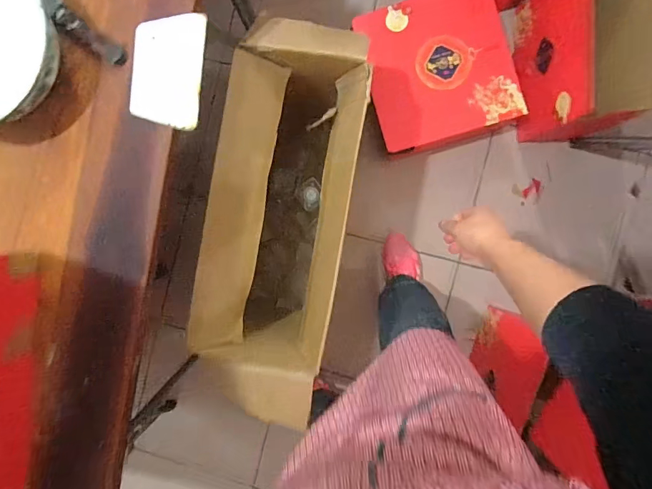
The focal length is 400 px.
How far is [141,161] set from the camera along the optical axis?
1.762ft

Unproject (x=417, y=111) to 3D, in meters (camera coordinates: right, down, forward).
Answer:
(0.224, -0.334, 1.015)

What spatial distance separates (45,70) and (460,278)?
3.502 ft

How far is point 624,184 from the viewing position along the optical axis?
3.788 ft

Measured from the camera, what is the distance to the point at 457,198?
1.191m

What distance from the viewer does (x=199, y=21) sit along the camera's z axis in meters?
0.520

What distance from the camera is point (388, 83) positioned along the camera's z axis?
1016mm

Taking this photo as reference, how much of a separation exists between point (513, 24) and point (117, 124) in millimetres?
1073

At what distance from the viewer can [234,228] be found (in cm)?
73.9

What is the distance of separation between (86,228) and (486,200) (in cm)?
102.6

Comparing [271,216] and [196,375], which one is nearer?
[271,216]

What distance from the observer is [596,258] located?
118.4 cm

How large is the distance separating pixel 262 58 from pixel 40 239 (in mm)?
462

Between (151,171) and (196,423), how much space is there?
1127 millimetres

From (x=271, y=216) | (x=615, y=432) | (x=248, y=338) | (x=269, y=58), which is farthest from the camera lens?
(x=271, y=216)

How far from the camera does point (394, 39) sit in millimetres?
1006

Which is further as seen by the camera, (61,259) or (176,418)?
(176,418)

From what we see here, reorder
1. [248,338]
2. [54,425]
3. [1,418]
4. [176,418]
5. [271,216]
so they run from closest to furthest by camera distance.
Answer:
[1,418]
[54,425]
[248,338]
[271,216]
[176,418]

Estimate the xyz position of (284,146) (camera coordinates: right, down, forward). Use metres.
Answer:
(-0.114, -0.262, 1.057)

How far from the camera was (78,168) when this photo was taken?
54.7 centimetres

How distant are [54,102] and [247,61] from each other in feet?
0.992

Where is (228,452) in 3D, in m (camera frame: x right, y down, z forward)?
(-0.344, 0.722, 1.424)

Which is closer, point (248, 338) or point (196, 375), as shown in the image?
point (248, 338)
